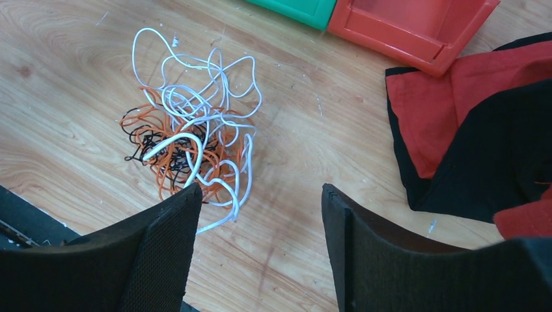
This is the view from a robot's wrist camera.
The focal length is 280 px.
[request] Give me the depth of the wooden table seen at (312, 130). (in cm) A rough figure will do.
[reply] Approximately 29 cm.
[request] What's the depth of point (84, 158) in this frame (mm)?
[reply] I'd estimate 294 mm.
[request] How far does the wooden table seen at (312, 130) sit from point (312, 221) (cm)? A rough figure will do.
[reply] My estimate is 9 cm.
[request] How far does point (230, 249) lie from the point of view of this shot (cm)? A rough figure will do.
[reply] Depth: 27 cm.
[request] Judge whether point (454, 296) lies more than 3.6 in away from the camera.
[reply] nope
